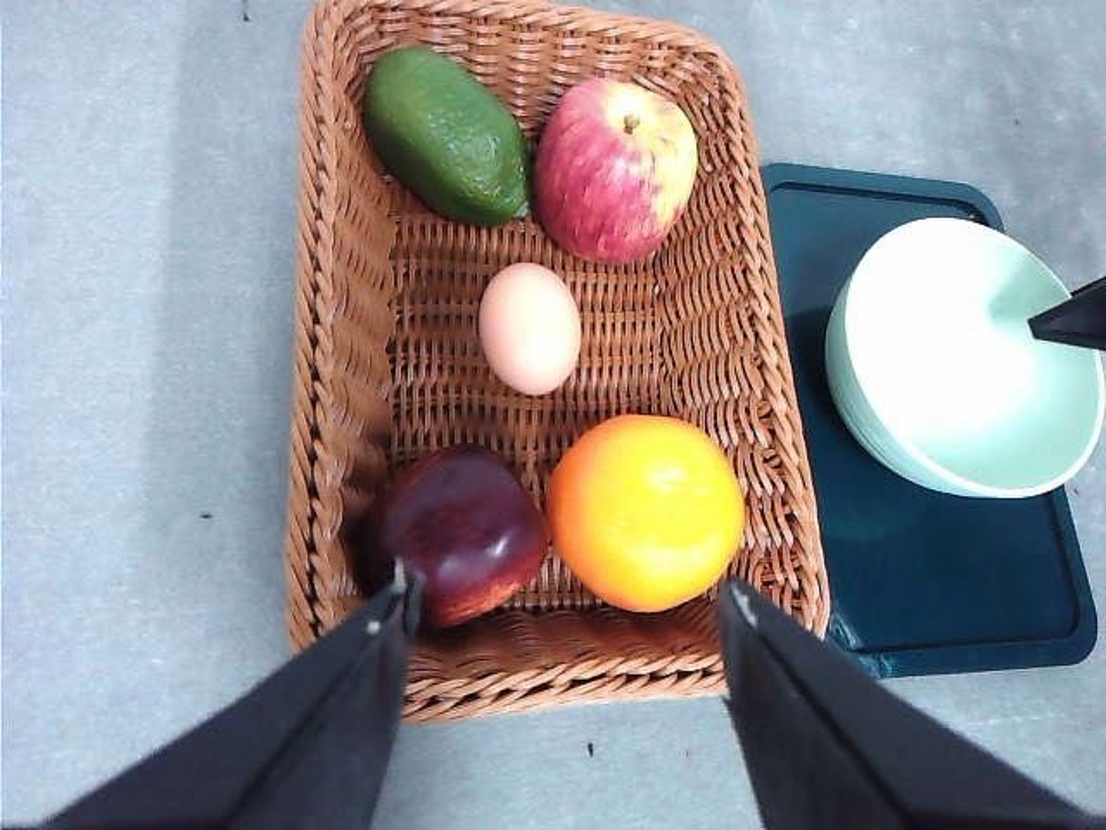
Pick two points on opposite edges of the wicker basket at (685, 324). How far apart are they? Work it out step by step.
Real size: about 19.8 cm
Opposite edges: (297, 324), (779, 310)
Size in pixels = sqrt((779 - 297)^2 + (324 - 310)^2) = 482 px
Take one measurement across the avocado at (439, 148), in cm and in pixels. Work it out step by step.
Real size: about 5.4 cm
Opposite edges: (405, 183), (493, 95)
Size in pixels = sqrt((493 - 405)^2 + (183 - 95)^2) = 124 px
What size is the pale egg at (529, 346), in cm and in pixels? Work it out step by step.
Real size: about 5.7 cm
Opposite edges: (529, 263), (529, 393)
Size in pixels = 393 - 263 = 130 px
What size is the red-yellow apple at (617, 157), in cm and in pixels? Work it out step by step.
Real size: about 7.6 cm
Opposite edges: (579, 255), (645, 90)
Size in pixels = sqrt((645 - 579)^2 + (255 - 90)^2) = 178 px
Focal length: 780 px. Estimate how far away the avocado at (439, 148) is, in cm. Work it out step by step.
Distance = focal length * real size / size in pixels = 780 * 5.4 / 124 = 34.0 cm
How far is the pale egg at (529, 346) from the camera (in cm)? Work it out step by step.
Distance = focal length * real size / size in pixels = 780 * 5.7 / 130 = 34.2 cm
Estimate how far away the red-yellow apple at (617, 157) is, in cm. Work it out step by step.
Distance = focal length * real size / size in pixels = 780 * 7.6 / 178 = 33.3 cm
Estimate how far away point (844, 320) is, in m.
0.36
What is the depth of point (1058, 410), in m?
0.39
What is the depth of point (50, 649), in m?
0.29
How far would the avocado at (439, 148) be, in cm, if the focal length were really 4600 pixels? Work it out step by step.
Distance = focal length * real size / size in pixels = 4600 * 5.4 / 124 = 200.3 cm
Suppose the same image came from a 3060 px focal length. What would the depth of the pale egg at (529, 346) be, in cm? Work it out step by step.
Distance = focal length * real size / size in pixels = 3060 * 5.7 / 130 = 134.2 cm
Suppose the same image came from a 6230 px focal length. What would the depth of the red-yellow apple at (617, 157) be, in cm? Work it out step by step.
Distance = focal length * real size / size in pixels = 6230 * 7.6 / 178 = 266.0 cm
